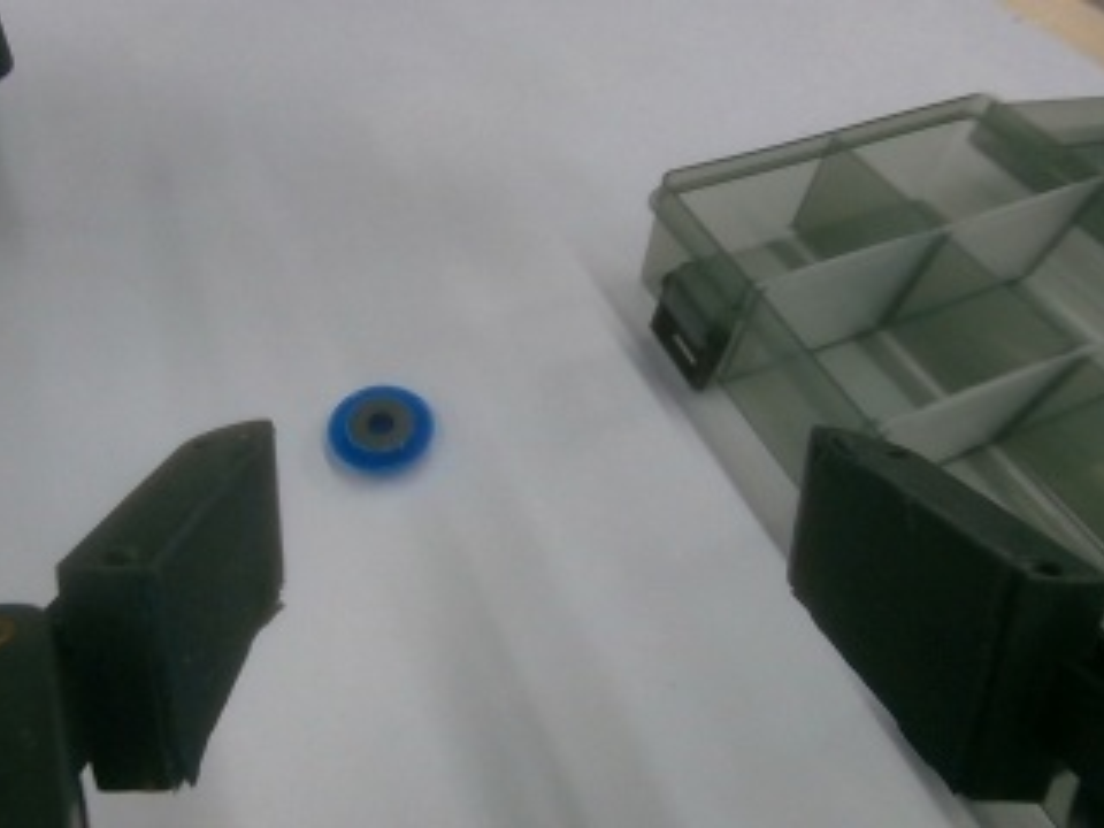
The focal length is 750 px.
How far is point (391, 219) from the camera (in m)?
0.268
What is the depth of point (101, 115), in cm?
29.7
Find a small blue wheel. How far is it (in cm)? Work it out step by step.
Position in the image: (381, 426)
Opposite edges: (329, 431), (432, 431)
Apparent size = 432 - 329 = 103 px
True size ≈ 2.8 cm
Distance = focal length * true size / apparent size = 750 * 2.8 / 103 = 20.4 cm
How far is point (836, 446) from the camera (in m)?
0.090
